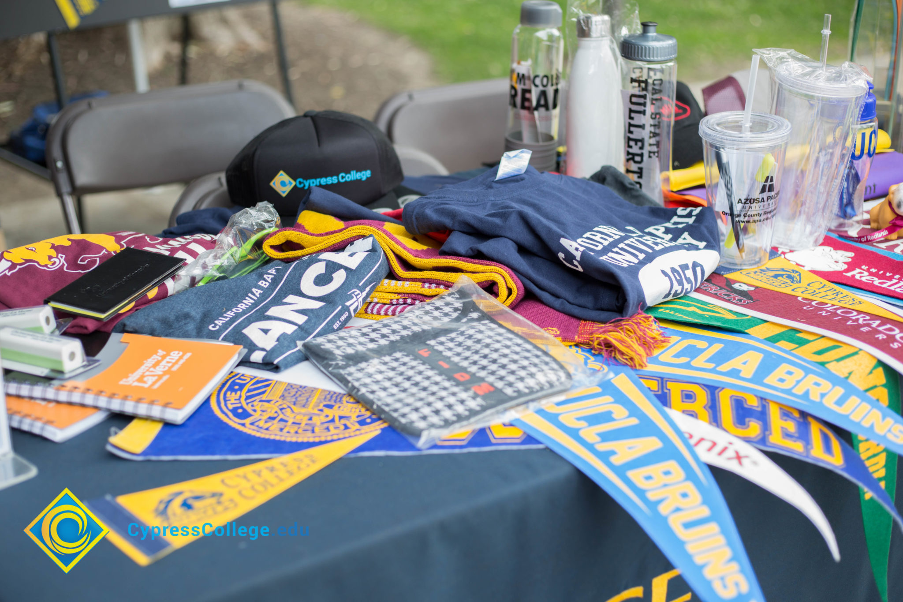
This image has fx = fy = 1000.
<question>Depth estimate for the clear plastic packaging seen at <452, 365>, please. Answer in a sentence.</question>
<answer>Relative to the camera, the clear plastic packaging seen at <452, 365> sits at a depth of 0.96 m.</answer>
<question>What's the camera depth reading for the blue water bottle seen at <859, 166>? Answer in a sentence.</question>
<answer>From where the picture was taken, the blue water bottle seen at <859, 166> is about 1.24 m away.</answer>
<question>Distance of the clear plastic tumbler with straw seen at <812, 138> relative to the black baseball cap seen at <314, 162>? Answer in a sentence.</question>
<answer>The black baseball cap seen at <314, 162> and the clear plastic tumbler with straw seen at <812, 138> sit about 0.60 m from each other.</answer>
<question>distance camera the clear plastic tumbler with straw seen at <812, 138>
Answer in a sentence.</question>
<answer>Along the camera's viewing axis, the clear plastic tumbler with straw seen at <812, 138> is 1.17 m out.</answer>
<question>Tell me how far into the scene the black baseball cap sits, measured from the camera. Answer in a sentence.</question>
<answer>The camera sees the black baseball cap at a depth of 1.26 m.</answer>
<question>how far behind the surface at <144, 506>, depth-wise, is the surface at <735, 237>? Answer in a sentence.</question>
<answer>The distance from the camera to the surface at <735, 237> exceeds that to the surface at <144, 506> by 0.31 m.</answer>
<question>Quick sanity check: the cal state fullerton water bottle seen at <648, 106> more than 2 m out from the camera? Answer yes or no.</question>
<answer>no</answer>
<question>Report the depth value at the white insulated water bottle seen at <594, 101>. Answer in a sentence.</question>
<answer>In camera coordinates, the white insulated water bottle seen at <594, 101> has a depth of 1.28 m.</answer>
